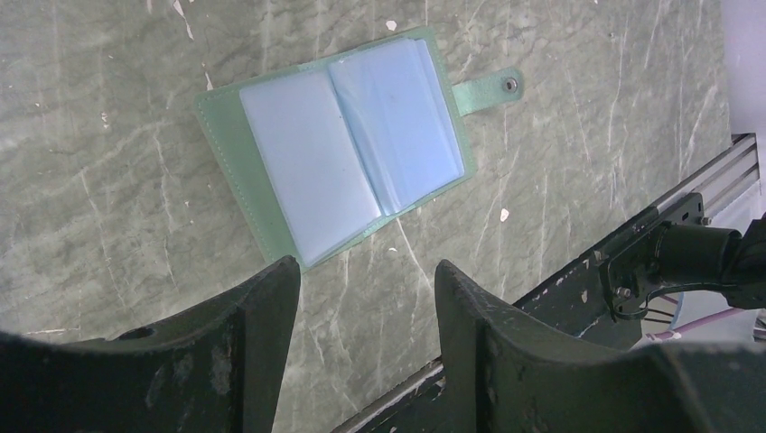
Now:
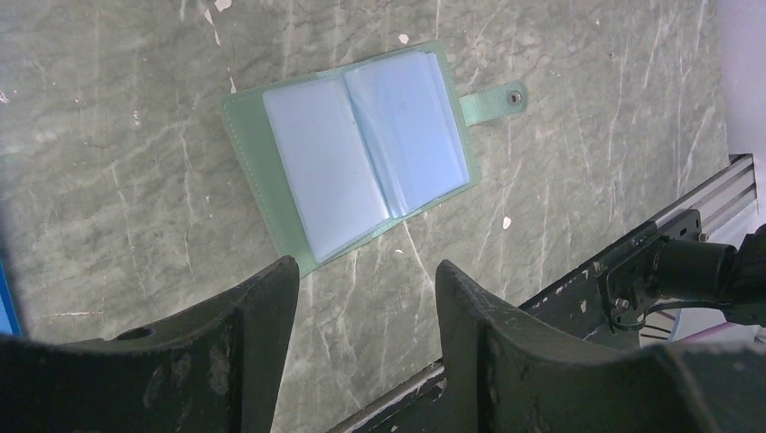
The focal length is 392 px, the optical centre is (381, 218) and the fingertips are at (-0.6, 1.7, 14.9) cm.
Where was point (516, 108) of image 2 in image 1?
[511, 96]
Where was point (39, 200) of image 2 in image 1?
[2, 213]
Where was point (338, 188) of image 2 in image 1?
[326, 187]
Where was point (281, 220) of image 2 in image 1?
[266, 223]
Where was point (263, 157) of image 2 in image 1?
[244, 157]
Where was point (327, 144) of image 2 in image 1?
[312, 142]
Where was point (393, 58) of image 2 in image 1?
[380, 46]
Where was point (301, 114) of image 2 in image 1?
[283, 110]
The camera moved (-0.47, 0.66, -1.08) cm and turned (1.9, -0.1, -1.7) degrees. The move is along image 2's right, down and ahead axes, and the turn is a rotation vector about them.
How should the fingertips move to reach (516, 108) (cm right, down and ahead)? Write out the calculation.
In image 1: (511, 96)
Lens distortion: small
Without the rotation = (511, 96) rotated by (-1.9, 0.1, 1.7) degrees = (514, 114)
Disparity in y = 114 - 108 = 6 px, too small to triangulate
Depth by eye: about 26.4 cm
Right of the camera = (x - centre x) * depth / focal length = (516 - 381) * 26.4 / 392 = 9.1 cm
Down from the camera = (y - centre y) * depth / focal length = (108 - 218) * 26.4 / 392 = -7.4 cm
From the fingertips = (right, down, depth) - fingertips = (9.1, -7.4, 26.4) - (-0.6, 1.7, 14.9) = (9.7, -9.1, 11.5) cm
If I closed now, would that point be between the fingertips? no
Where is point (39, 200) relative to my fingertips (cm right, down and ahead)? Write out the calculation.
In image 1: (2, 213)
Lens distortion: small
Without the rotation = (2, 213) rotated by (-1.9, 0.1, 1.7) degrees = (4, 215)
Disparity in x = 4 - 39 = -35 px
Pixels from centre = 4 - 381 = -377 px
Depth = (focal length * move right - pixels from centre * move ahead) / disparity = (392 * (-0.47) - (-377) * (-1.08)) / (-35) = (-184.24 - 407.16) / (-35) = -591.4 / (-35) = 16.9 cm
Right of the camera: about -15.0 cm
Down from the camera: about -0.8 cm
From the fingertips = (right, down, depth) - fingertips = (-15.0, -0.8, 16.9) - (-0.6, 1.7, 14.9) = (-14.4, -2.5, 2.0) cm
If I closed now, would that point be between the fingertips? no
